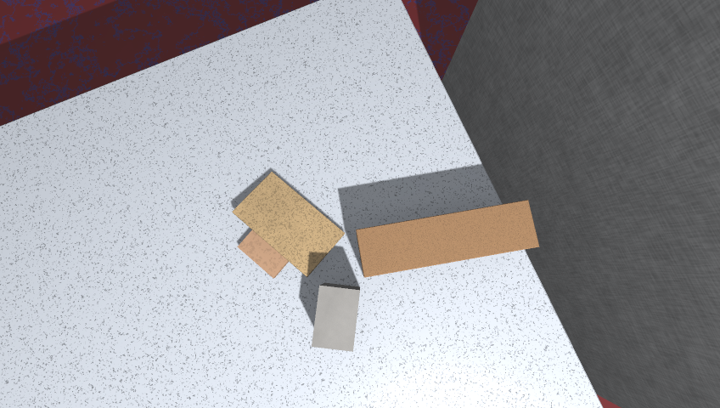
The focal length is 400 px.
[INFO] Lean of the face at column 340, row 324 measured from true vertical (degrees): 90 deg
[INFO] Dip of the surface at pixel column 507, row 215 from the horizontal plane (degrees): 0 deg
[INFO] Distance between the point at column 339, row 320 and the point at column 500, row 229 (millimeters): 225mm
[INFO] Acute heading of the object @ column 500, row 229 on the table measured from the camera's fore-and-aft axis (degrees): 79 deg
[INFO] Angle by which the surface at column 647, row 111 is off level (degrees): 90 deg
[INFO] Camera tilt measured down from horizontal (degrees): 81 deg
